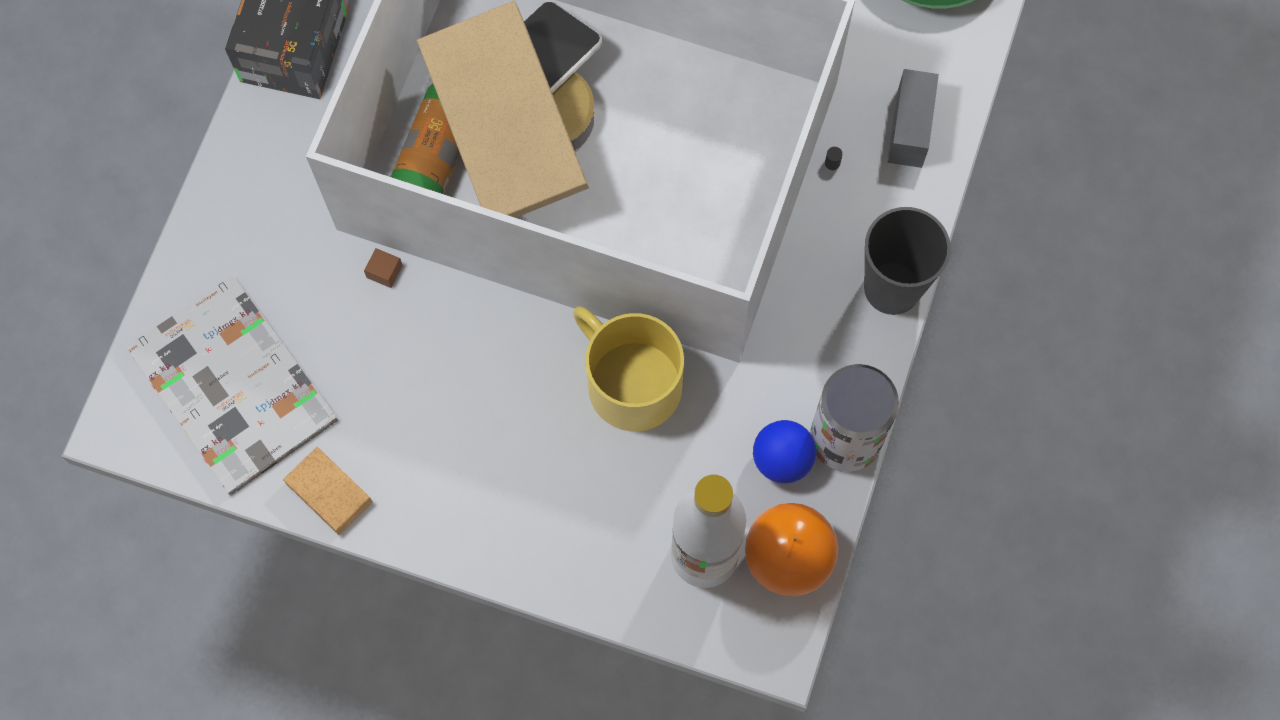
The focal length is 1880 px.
The estimated depth of the block at (383, 268) from the camera is 1.7 m.
With the bottle at (708, 533) set to zero depth, the cup at (903, 258) sits at 0.2 m.
Comparing pixel (96, 73) with pixel (602, 131), the object at greater depth is pixel (96, 73).
